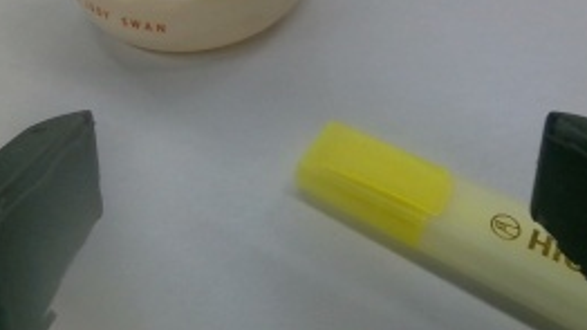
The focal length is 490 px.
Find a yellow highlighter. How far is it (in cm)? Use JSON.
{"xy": [469, 239], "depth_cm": 12.4}
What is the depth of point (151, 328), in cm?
12.5
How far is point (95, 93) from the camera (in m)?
0.185
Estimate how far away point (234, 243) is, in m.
0.141
